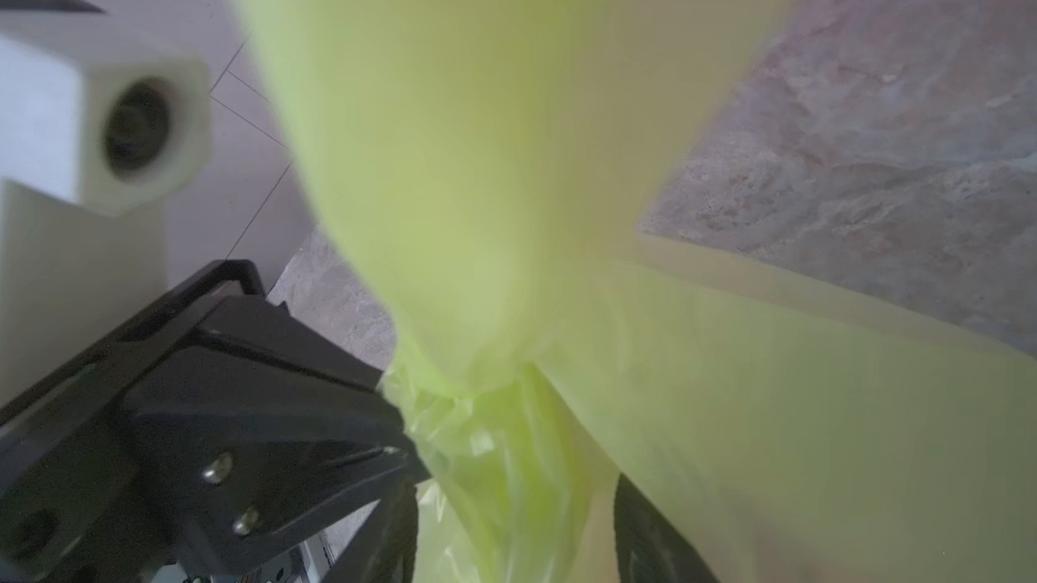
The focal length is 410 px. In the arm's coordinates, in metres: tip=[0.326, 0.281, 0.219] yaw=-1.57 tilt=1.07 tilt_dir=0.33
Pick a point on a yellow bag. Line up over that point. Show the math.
Yellow bag: at (880, 482)
Spot straight below the gripper: (557, 490)
Offset right in the picture ~ 0.092 m
Offset up in the picture ~ 0.008 m
Picture right, in the arm's axes = (cos(yaw), sin(yaw)) = (cos(-1.57), sin(-1.57)) = (0.001, -1.000)
Picture up, in the arm's axes = (-sin(yaw), cos(yaw)) = (1.000, 0.001)
Move = offset right * picture right + offset up * picture up = 0.092 * (0.001, -1.000) + 0.008 * (1.000, 0.001) = (0.008, -0.092) m
New position = tip + move = (0.326, 0.281) + (0.008, -0.092) = (0.334, 0.189) m
Distance to move = sqrt(0.008**2 + (-0.092)**2) = 0.092 m
Lined up before the move (within 0.02 m)? 0.092 >= 0.02, so no
